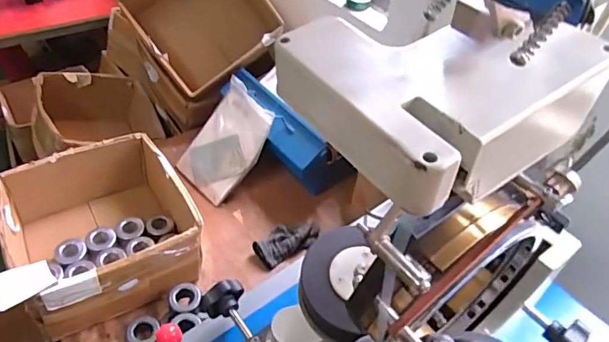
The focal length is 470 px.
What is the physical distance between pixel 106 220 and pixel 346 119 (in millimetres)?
987

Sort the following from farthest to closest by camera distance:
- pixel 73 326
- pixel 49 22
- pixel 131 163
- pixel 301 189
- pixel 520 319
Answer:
pixel 49 22
pixel 301 189
pixel 131 163
pixel 73 326
pixel 520 319

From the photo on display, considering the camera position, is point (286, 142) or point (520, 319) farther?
point (286, 142)

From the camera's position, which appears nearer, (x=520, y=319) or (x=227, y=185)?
(x=520, y=319)

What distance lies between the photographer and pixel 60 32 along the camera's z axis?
5.201 ft

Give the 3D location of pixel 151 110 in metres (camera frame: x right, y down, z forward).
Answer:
(-0.531, -0.209, 1.568)

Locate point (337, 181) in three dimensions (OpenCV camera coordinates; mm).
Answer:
(80, 24, 1197)

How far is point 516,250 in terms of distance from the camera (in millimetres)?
582

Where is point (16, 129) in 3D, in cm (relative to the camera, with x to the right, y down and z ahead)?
(-92.6, -13.3, 142.9)

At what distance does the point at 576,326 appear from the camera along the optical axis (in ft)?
2.011

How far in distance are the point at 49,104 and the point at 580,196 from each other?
144.0 cm

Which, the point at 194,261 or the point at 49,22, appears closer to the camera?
the point at 194,261

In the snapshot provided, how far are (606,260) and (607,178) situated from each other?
0.145 m

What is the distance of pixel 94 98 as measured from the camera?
1.469 metres

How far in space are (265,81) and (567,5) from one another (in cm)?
116.9

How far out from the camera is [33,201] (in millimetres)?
984

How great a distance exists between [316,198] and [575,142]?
0.573 metres

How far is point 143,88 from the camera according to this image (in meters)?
1.527

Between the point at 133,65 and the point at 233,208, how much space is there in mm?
883

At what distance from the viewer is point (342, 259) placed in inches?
21.50

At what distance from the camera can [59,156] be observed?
0.946 meters

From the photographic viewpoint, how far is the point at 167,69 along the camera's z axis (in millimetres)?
1205

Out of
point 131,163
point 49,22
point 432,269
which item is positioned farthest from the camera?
point 49,22
